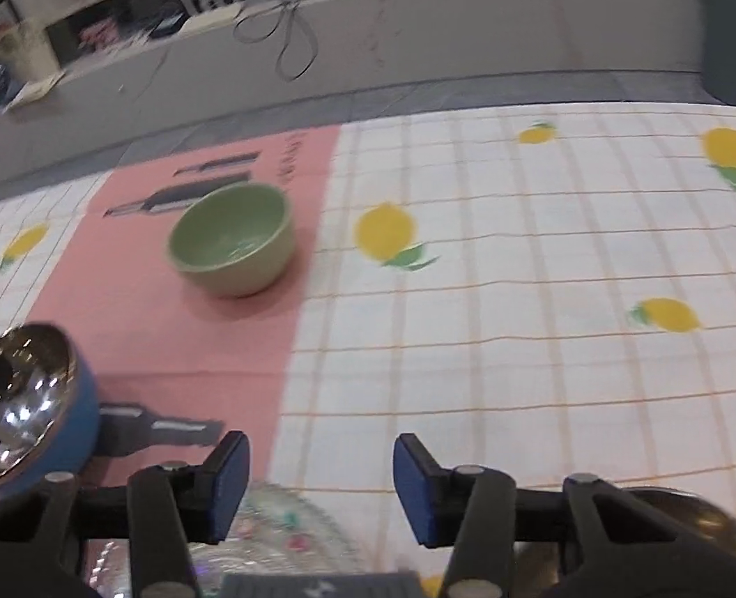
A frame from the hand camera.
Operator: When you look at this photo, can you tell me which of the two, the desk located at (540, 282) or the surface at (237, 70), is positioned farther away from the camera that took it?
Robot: the surface at (237, 70)
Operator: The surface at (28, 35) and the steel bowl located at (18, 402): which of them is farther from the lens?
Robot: the surface at (28, 35)
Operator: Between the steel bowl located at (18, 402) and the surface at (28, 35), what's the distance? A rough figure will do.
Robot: about 1.88 m
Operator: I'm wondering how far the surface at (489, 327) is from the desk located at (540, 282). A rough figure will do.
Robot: about 0.05 m
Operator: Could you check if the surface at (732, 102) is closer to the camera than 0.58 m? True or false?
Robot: false
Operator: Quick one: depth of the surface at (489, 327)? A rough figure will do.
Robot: about 0.29 m
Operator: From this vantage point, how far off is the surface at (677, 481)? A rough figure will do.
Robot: about 0.21 m
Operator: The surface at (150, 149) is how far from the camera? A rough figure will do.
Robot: about 1.50 m
